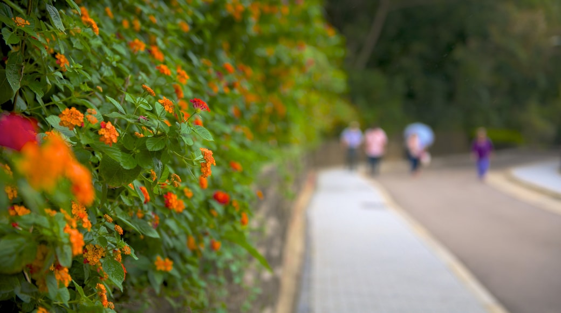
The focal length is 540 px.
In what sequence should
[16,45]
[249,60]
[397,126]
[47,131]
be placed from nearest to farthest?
[47,131] < [16,45] < [249,60] < [397,126]

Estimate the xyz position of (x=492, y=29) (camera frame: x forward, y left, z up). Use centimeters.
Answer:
(3253, -1287, 769)

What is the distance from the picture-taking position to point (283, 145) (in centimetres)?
923

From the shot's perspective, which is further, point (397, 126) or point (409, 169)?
point (397, 126)

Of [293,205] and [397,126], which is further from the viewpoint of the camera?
[397,126]

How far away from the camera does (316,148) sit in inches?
911

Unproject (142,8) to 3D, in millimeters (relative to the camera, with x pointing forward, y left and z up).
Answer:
(2441, 631, 675)

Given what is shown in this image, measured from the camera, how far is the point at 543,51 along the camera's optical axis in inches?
1312

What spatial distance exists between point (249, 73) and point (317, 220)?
6451mm

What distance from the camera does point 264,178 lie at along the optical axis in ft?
17.3

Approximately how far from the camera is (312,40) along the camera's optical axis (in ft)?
23.6

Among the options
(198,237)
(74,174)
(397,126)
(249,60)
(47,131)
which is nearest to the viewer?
(74,174)

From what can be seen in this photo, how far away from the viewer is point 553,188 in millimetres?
14969

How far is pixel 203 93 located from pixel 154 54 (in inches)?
25.9

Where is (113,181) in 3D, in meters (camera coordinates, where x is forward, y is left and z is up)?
(1.33, 0.42, -0.06)

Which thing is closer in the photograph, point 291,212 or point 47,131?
point 47,131

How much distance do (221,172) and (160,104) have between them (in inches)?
67.3

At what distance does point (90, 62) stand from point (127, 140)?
31.0 inches

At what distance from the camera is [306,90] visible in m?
9.62

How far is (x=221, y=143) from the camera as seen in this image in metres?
2.93

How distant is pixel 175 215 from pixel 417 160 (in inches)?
802

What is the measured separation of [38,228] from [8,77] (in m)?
0.55

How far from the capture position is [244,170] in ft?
10.9
